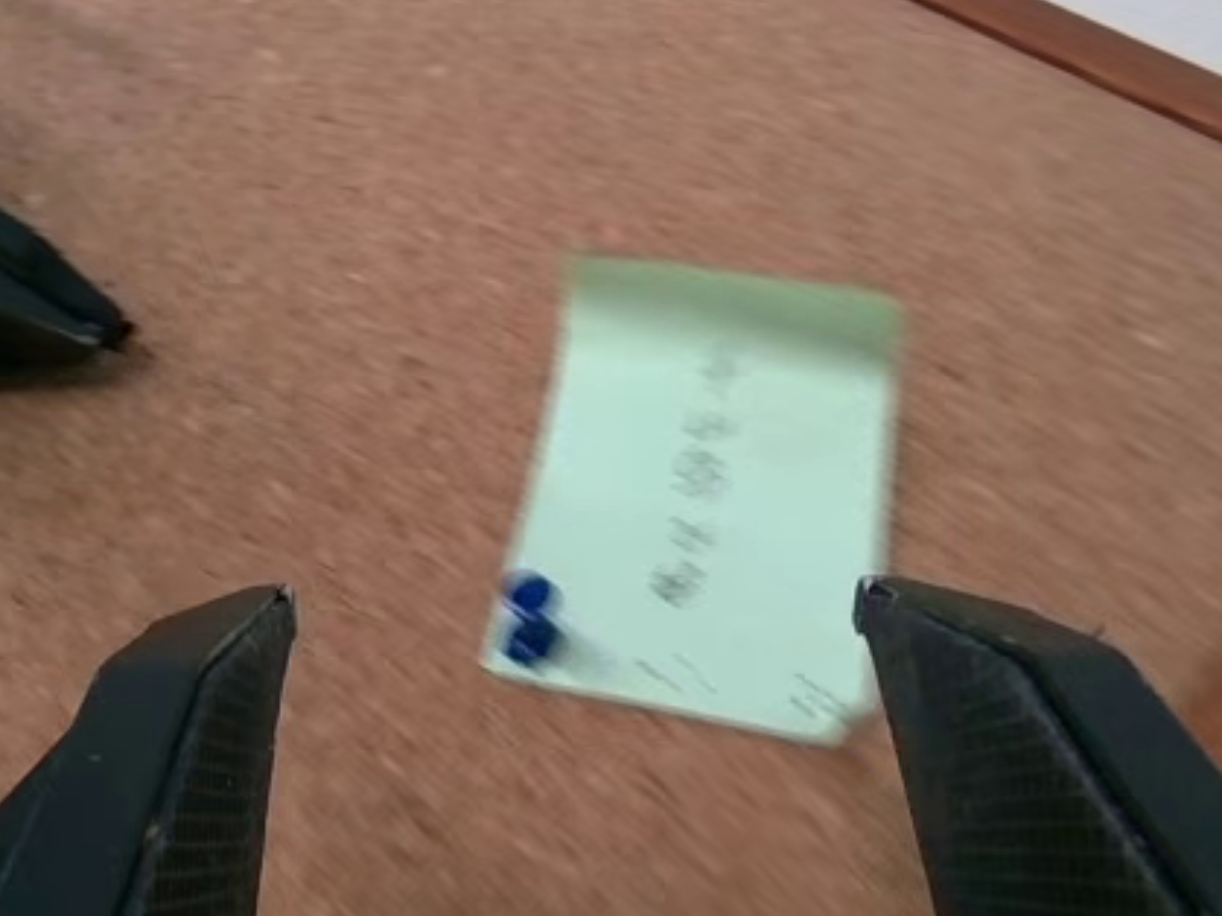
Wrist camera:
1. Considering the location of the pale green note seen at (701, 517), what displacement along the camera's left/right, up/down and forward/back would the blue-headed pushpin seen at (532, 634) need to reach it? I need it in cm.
right: 2.8; up: 1.7; forward: 1.6
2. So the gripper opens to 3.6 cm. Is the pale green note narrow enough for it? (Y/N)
N
